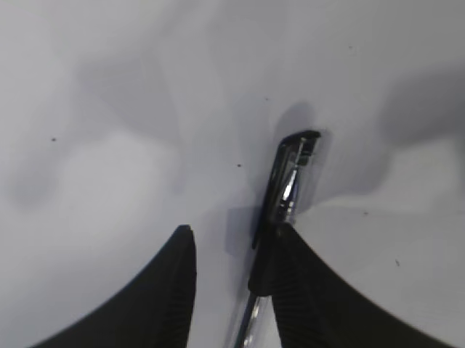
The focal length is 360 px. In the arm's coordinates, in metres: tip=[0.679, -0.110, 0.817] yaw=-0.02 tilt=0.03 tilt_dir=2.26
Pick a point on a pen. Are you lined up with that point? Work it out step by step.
Pen: at (285, 194)
Spot straight below the gripper: (230, 202)
Error right in the image: about 0.020 m
Error up in the image: about 0.008 m
Image right, in the arm's axes = (cos(yaw), sin(yaw)) = (cos(-0.02), sin(-0.02)) = (1.000, -0.020)
Image up, in the arm's axes = (-sin(yaw), cos(yaw)) = (0.020, 1.000)
Move = error right * image right + error up * image up = 0.020 * (1.000, -0.020) + 0.008 * (0.020, 1.000) = (0.020, 0.008) m
Goal = tip + move = (0.679, -0.110) + (0.020, 0.008) = (0.699, -0.102) m
Distance to move = sqrt(0.020^2 + 0.008^2) = 0.022 m
Lined up (within 0.02 m)? 0.022 >= 0.02, so no
